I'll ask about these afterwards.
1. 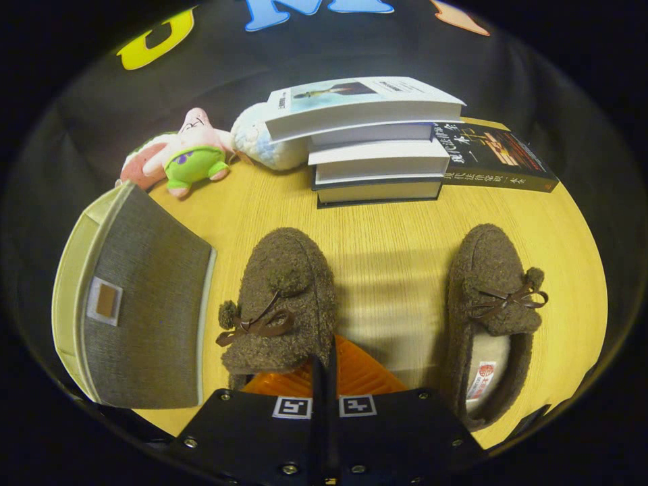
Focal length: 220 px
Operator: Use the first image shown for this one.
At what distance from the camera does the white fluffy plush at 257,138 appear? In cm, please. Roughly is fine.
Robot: 31 cm
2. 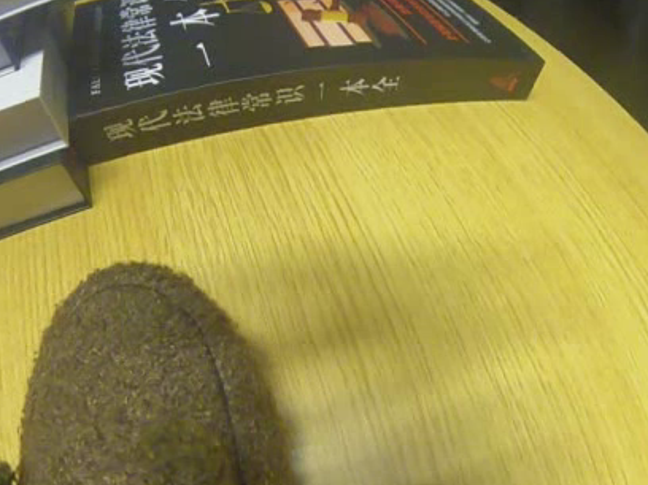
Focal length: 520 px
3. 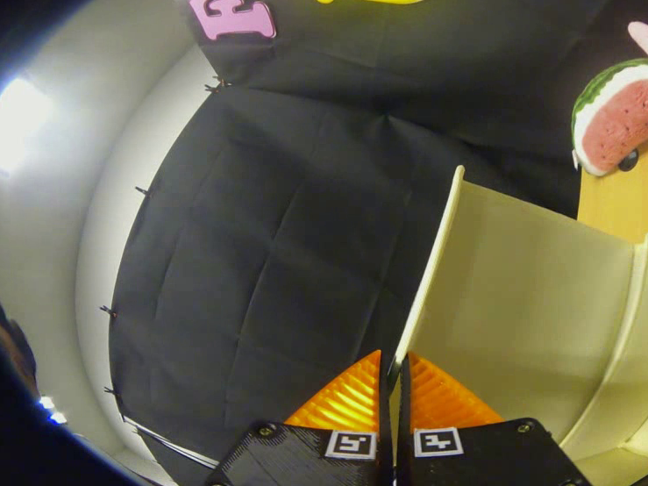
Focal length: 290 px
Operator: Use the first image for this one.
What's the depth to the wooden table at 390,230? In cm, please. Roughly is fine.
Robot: 27 cm
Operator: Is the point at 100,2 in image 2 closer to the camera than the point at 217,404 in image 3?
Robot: yes
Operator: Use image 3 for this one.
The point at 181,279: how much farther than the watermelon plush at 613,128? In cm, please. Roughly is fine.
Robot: 69 cm
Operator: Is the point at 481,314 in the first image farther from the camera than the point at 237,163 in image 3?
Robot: no
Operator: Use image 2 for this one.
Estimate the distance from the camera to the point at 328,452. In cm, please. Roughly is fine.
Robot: 18 cm
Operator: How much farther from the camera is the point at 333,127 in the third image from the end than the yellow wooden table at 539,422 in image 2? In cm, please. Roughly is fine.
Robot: 3 cm
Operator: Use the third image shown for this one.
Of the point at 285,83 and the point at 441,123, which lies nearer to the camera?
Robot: the point at 441,123
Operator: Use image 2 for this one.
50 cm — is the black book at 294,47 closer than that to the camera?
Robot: yes
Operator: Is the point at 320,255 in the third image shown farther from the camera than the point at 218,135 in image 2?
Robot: yes
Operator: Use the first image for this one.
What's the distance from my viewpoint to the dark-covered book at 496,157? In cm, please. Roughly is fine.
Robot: 26 cm
